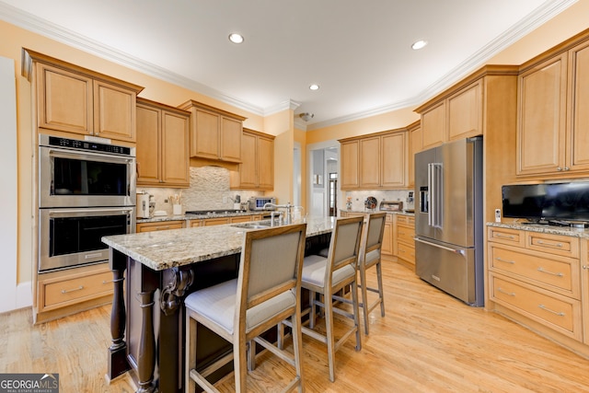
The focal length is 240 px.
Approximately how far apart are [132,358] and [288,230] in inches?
54.5

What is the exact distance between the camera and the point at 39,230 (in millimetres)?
2209

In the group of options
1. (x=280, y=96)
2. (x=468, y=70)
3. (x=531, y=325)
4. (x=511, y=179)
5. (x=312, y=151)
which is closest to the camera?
(x=531, y=325)

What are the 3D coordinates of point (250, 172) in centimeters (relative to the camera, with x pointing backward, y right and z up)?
(-463, -85, 46)

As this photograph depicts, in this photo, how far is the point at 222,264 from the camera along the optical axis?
1484 millimetres

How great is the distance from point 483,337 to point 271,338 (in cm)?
179

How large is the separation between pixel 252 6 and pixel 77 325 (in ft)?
11.4

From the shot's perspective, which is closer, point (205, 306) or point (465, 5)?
point (205, 306)

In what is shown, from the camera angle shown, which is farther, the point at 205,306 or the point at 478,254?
the point at 478,254

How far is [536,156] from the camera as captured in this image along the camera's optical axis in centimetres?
235

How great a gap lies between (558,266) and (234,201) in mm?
4274

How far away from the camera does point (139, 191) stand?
3.37 m

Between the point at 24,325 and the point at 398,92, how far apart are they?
18.8ft

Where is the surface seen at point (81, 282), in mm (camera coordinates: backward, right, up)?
(-2408, -2151, -864)

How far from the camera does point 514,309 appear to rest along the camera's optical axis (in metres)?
2.24

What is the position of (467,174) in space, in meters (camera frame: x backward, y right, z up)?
(-2.60, 1.88, 0.24)

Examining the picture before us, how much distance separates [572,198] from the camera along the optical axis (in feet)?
6.91

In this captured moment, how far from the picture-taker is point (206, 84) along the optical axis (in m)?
4.01

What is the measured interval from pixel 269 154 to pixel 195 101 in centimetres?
174

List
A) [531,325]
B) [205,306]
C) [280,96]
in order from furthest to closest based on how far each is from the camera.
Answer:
[280,96] → [531,325] → [205,306]

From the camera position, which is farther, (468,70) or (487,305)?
(468,70)

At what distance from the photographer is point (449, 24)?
2600mm

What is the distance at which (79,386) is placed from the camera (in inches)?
58.9
